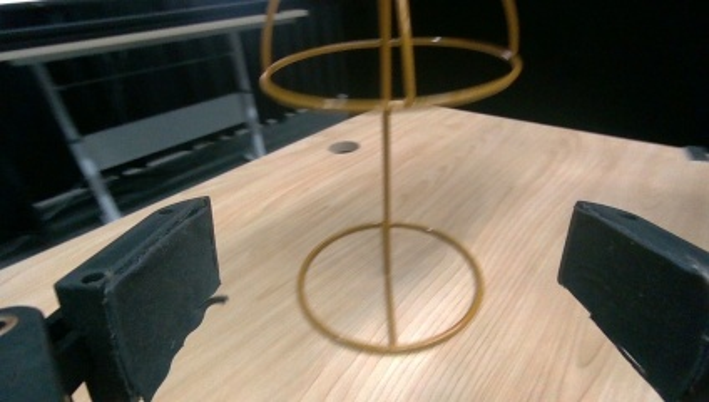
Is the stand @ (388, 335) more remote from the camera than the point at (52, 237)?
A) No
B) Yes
A)
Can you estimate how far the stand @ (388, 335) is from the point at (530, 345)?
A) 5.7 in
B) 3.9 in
B)
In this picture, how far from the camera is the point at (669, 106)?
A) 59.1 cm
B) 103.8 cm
B)
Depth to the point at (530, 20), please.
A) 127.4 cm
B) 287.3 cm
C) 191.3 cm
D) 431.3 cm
A)
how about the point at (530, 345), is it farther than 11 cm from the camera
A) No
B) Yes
B)
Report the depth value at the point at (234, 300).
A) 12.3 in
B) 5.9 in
A)
